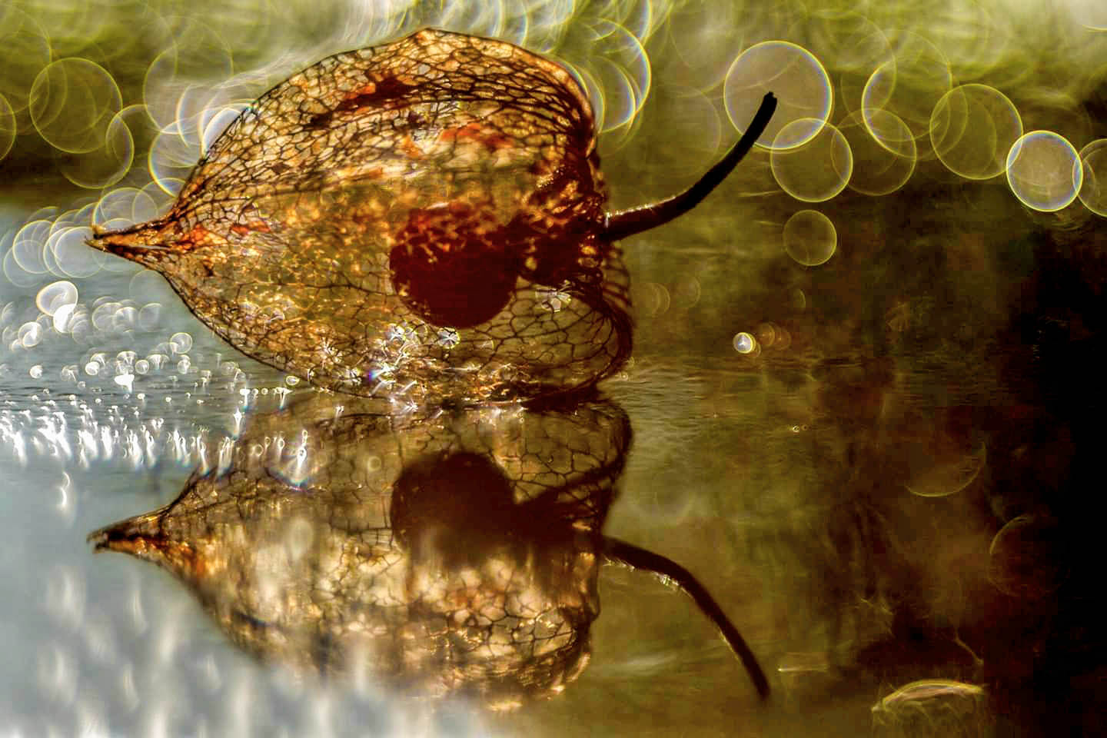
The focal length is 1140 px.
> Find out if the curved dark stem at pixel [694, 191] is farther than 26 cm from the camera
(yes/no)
No.
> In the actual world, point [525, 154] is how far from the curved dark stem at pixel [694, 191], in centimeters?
About 1.6 cm apart.
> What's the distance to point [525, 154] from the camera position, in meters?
Close to 0.104 m.
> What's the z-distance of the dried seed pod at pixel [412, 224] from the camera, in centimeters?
Roughly 10.4 cm.
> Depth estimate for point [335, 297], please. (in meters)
I'd say 0.104 m.
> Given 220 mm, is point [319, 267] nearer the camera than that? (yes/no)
Yes.
